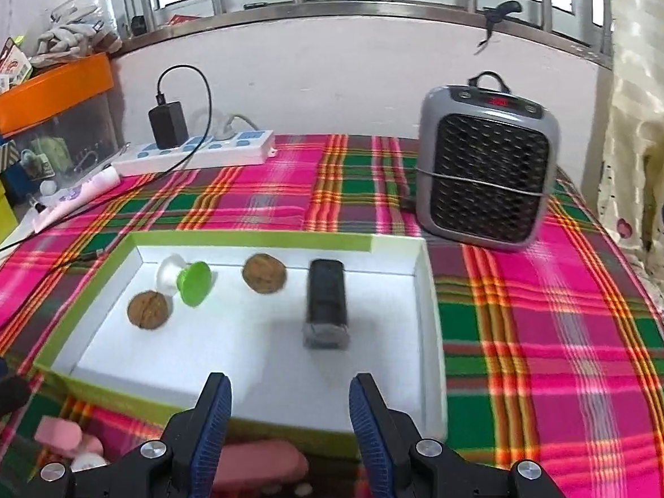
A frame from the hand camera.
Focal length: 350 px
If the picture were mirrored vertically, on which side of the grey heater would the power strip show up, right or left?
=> left
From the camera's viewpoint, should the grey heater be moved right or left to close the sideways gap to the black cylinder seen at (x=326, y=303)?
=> left
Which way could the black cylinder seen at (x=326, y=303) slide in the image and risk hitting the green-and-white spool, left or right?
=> left
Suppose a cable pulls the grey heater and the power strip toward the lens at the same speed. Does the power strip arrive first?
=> no
